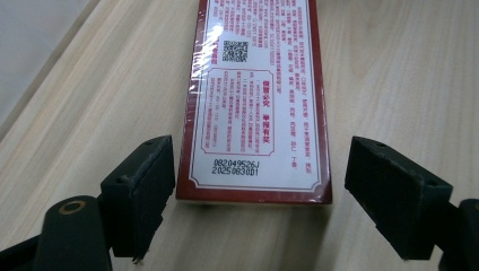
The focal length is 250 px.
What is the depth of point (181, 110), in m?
0.129
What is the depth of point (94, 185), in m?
0.115
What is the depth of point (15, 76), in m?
0.113
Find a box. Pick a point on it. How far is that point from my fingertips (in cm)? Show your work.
Where the fingertips would meet: pixel (260, 151), depth ≈ 11.4 cm
Box: pixel (254, 160), depth ≈ 9.5 cm
Ahead = object depth - fingertip depth = 9.5 - 11.4 = -1.9 cm
Right of the fingertips ≈ -0.4 cm
Down from the fingertips ≈ 0.2 cm
Total distance = √(ahead² + right² + down²) = √((-1.9)² + (-0.4)² + 0.2²) = 2.0 cm
